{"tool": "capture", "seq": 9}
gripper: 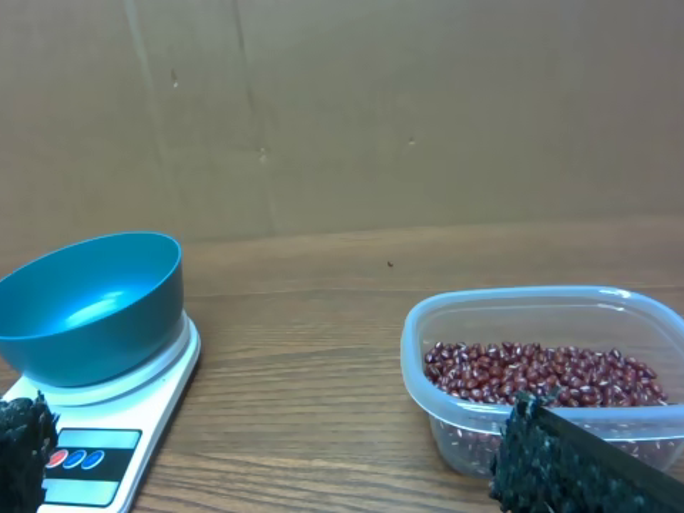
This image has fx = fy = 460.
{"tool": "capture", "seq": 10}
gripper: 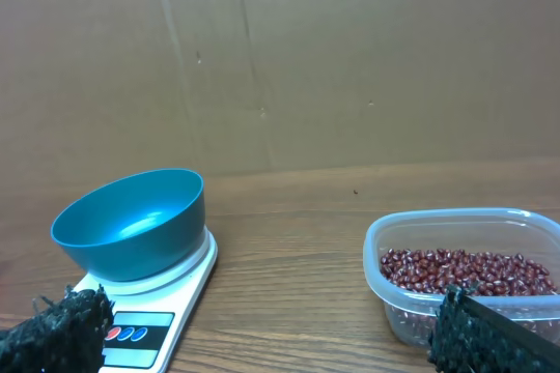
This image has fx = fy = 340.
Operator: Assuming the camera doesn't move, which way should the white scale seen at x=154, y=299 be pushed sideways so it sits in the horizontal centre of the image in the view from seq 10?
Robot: Right.
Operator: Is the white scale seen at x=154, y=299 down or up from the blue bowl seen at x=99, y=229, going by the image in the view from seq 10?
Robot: Down.
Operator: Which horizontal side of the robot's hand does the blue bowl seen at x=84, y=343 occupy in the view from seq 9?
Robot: Left.
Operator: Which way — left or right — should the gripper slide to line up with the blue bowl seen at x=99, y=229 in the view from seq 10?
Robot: Left.
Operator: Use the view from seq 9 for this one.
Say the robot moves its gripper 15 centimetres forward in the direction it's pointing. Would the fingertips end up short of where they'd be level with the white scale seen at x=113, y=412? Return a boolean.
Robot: True
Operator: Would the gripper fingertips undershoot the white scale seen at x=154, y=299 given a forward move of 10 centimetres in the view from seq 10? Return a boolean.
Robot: True
